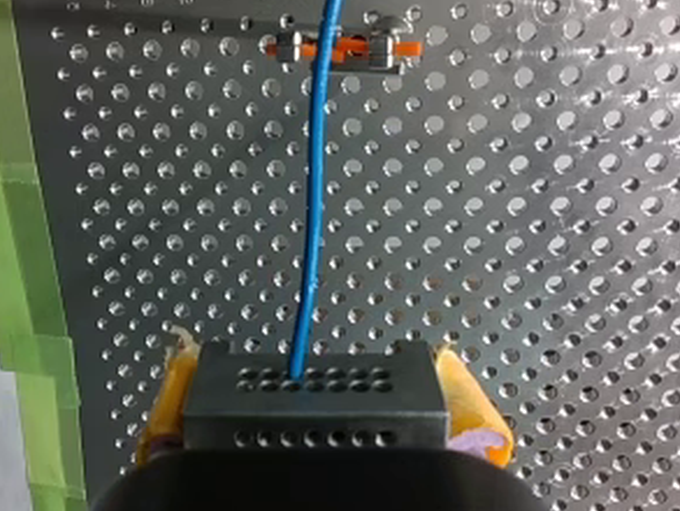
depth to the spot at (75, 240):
38.7 cm
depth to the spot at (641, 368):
36.3 cm
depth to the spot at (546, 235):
35.0 cm
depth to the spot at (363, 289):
37.1 cm
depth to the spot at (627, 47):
32.0 cm
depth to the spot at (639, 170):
33.5 cm
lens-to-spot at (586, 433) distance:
38.0 cm
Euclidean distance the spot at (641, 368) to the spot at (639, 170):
10.1 cm
